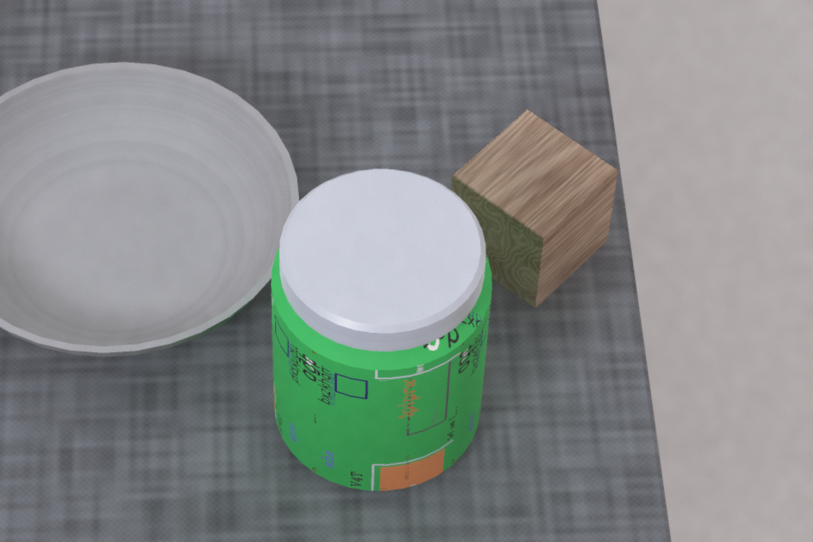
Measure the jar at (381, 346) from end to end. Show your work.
Physical size ≈ 12.4 cm
Endpoints: (381, 169), (381, 490)
Apparent size = 490 - 169 = 321 px
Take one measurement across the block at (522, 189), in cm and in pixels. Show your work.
Physical size ≈ 6.4 cm
Endpoints: (483, 148), (587, 258)
Apparent size = sqrt((587 - 483)^2 + (258 - 148)^2) = 151 px
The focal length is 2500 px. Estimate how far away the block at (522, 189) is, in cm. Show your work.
Distance = focal length * physical size / apparent size = 2500 * 6.4 / 151 = 106.0 cm
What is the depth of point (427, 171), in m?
1.044
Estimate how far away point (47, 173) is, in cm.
102.8
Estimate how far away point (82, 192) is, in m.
1.027
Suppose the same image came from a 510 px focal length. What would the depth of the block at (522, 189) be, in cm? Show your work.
Distance = focal length * physical size / apparent size = 510 * 6.4 / 151 = 21.6 cm
